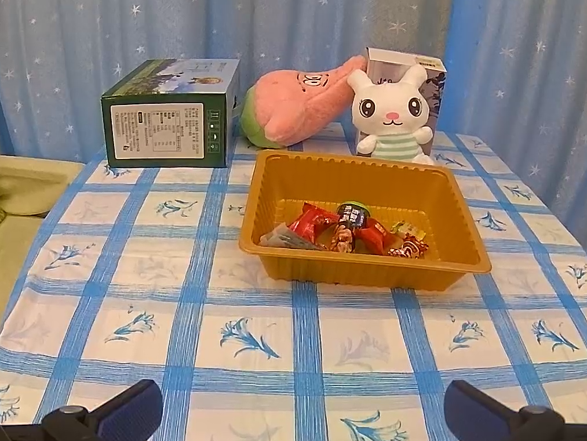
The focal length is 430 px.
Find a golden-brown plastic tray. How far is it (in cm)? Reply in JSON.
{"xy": [423, 195], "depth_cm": 60.0}
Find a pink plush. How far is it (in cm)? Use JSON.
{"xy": [287, 107], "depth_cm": 67.6}
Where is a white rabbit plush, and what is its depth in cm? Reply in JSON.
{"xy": [390, 112], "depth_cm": 62.2}
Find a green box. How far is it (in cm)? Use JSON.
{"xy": [168, 112], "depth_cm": 61.1}
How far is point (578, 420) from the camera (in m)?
0.36
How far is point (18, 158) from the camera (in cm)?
105.7
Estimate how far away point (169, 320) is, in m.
0.43
